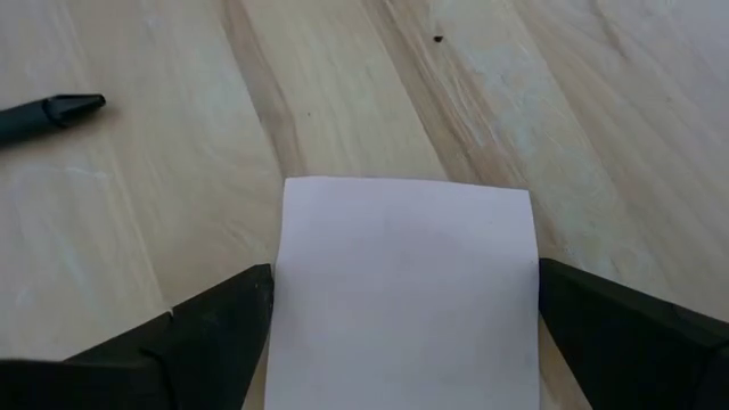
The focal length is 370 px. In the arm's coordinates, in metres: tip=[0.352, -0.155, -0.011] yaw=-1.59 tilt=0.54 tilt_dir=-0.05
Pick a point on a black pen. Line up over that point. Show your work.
Black pen: pixel (49, 114)
Where the gripper would land: (401, 273)
Gap right in the picture ≈ -0.109 m
Gap up in the picture ≈ 0.048 m
Picture right, in the arm's axes = (cos(yaw), sin(yaw)) = (cos(-1.59), sin(-1.59)) = (-0.019, -1.000)
Picture up, in the arm's axes = (-sin(yaw), cos(yaw)) = (1.000, -0.019)
Move = gap right × picture right + gap up × picture up = -0.109 × (-0.019, -1.000) + 0.048 × (1.000, -0.019) = (0.050, 0.108) m
Target = tip + move = (0.352, -0.155) + (0.050, 0.108) = (0.402, -0.047) m
Distance to move = √(0.050² + 0.108²) = 0.119 m
Already lined up (within 0.02 m)? 0.119 ≥ 0.02, so no
